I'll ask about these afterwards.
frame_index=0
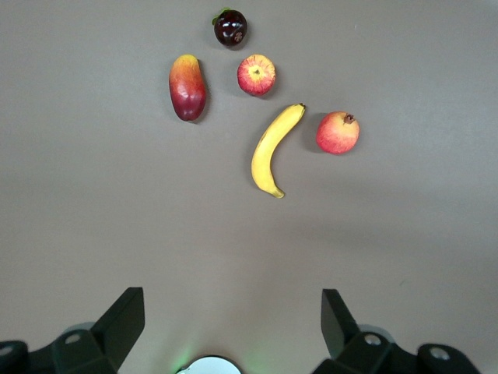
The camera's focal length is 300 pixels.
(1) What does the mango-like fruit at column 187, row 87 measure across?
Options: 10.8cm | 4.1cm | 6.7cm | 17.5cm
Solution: 6.7cm
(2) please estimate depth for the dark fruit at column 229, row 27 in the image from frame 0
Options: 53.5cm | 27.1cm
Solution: 53.5cm
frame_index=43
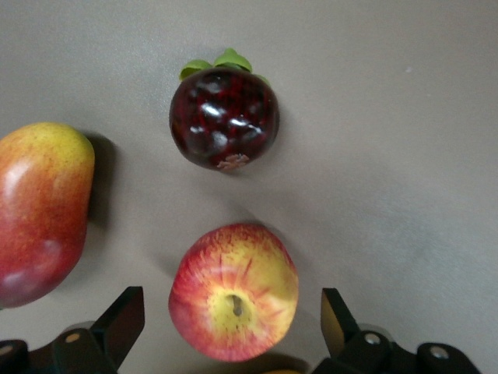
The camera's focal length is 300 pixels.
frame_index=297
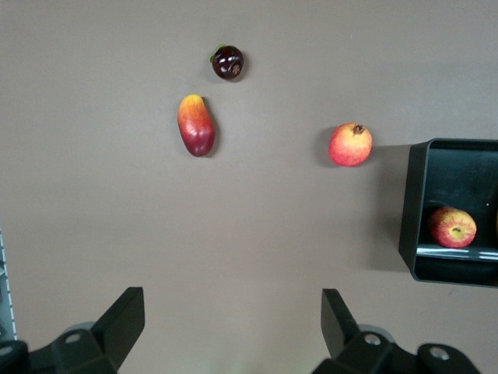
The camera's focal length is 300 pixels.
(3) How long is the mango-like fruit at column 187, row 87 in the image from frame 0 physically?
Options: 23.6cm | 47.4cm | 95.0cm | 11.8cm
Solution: 11.8cm
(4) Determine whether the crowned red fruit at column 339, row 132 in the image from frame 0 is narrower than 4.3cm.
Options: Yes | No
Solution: No
